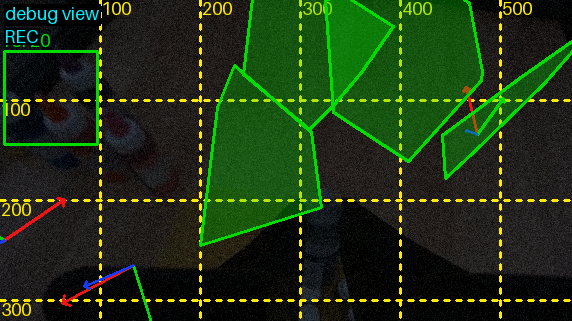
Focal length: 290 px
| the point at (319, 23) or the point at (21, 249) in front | The point at (21, 249). |
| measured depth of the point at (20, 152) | 33.5 cm. |
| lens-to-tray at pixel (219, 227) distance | 30.2 cm. |
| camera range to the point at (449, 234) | 29.8 cm. |
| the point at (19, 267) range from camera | 28.0 cm. |
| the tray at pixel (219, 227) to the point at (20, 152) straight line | 25.7 cm. |
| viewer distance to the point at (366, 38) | 45.6 cm. |
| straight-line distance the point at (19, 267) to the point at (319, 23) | 49.9 cm. |
